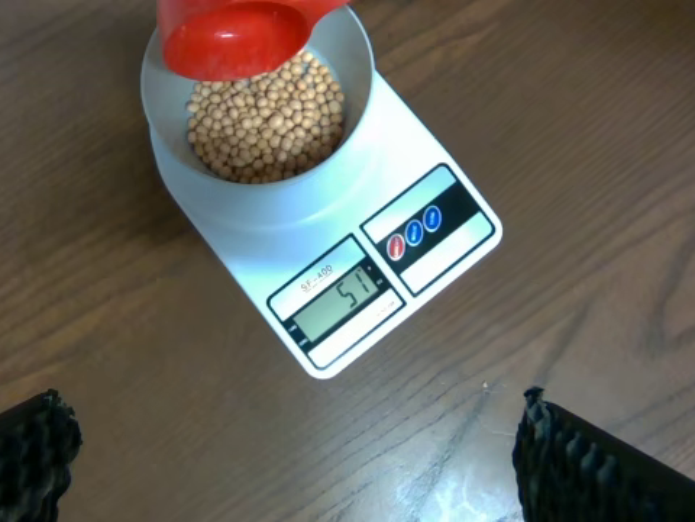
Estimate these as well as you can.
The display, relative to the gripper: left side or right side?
right
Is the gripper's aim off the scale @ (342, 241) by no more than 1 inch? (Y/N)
N
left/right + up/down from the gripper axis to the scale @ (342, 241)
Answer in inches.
1.0 inches right / 1.7 inches down
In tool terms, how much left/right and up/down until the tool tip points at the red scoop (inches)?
1.2 inches left / 2.7 inches up
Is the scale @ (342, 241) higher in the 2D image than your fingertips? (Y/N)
Y
